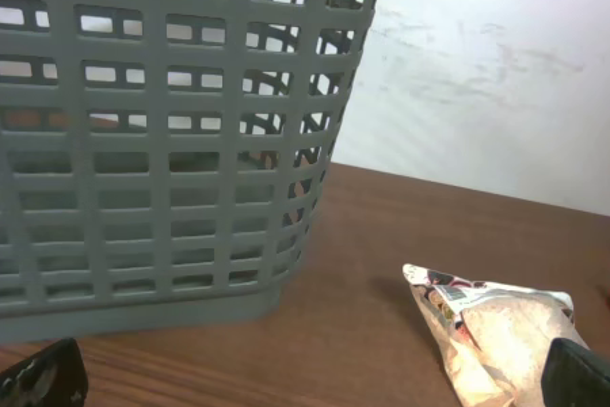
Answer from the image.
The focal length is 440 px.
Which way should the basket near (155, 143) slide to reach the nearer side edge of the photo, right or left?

left

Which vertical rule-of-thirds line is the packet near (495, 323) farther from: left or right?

left

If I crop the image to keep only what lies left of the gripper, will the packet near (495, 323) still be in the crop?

no

